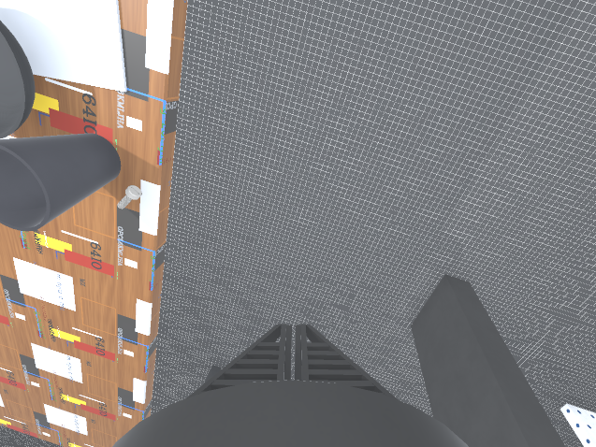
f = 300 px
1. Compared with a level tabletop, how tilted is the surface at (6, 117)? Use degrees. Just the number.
45
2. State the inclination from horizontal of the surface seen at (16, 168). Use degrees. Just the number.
83
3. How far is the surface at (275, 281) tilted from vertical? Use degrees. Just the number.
90
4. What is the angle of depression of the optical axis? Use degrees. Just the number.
62
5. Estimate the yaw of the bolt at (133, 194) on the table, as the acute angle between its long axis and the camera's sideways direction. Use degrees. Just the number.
40
